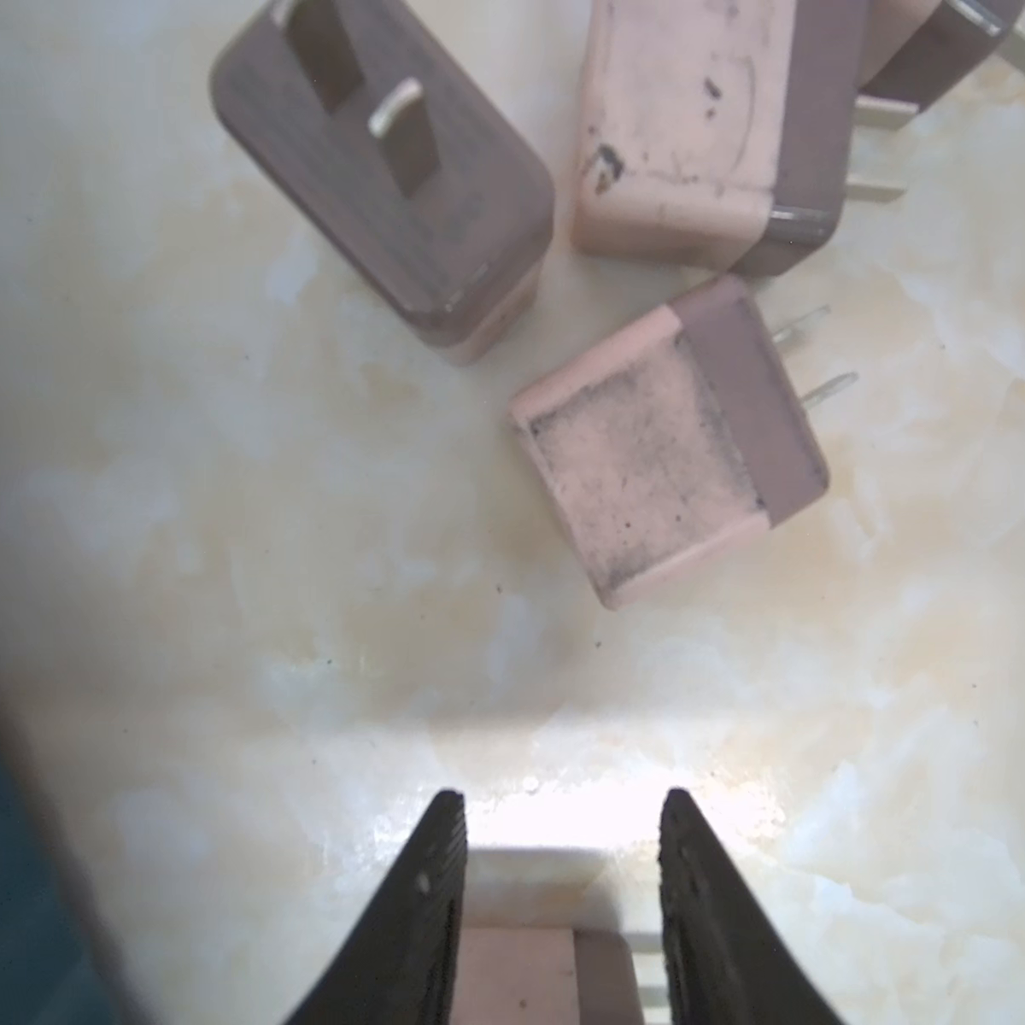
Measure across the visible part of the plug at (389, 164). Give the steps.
Actual size ≈ 2.5 cm
Endpoints: (320, 229), (476, 85)
Apparent size = √((476 − 320)² + (229 − 85)²) = 212 px
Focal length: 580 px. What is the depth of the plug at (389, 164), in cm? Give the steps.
Distance from the camera = focal length × actual size / apparent size = 580 × 2.5 / 212 = 6.8 cm
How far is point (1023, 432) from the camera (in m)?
0.128
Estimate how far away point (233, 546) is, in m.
0.115
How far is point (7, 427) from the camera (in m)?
0.110
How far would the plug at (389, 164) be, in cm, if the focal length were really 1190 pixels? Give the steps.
Distance from the camera = focal length × actual size / apparent size = 1190 × 2.5 / 212 = 14.0 cm
